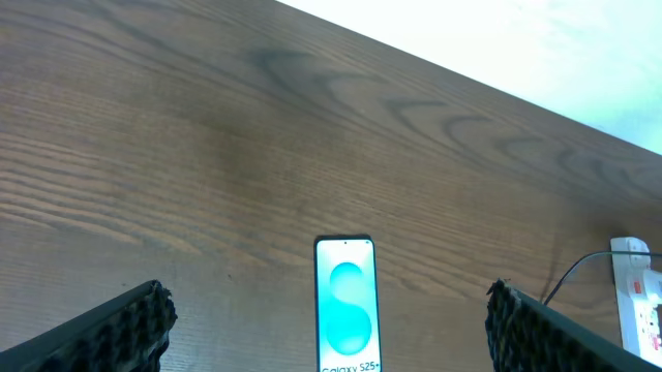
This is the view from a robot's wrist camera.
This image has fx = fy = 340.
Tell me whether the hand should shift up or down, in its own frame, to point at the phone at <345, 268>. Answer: Down
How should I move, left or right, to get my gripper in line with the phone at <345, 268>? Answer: right
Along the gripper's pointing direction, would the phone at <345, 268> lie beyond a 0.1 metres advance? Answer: Yes
